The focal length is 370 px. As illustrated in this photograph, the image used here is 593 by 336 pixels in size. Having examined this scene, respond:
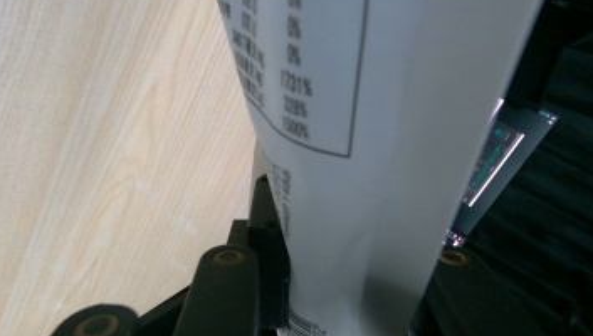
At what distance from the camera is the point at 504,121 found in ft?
4.912

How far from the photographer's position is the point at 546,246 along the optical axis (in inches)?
70.47

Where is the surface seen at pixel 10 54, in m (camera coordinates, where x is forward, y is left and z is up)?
(0.156, 0.124, 0.049)

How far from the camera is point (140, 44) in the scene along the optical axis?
0.216 metres

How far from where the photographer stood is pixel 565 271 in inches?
70.35

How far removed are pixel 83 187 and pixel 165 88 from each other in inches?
3.42

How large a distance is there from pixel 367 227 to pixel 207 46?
243 millimetres

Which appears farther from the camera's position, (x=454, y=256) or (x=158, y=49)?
(x=158, y=49)

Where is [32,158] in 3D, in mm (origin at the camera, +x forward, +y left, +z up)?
(192, 142, 5)

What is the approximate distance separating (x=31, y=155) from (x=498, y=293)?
0.219 meters

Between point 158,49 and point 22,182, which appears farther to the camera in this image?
point 158,49

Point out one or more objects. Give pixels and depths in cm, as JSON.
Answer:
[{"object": "pouch", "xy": [368, 103], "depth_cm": 5.4}]

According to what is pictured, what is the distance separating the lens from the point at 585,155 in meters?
1.654

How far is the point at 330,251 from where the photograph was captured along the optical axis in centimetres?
7.3

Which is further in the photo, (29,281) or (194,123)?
(194,123)

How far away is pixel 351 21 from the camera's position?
0.048m

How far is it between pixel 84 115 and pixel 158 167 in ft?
0.321

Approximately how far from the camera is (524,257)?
1.837 m
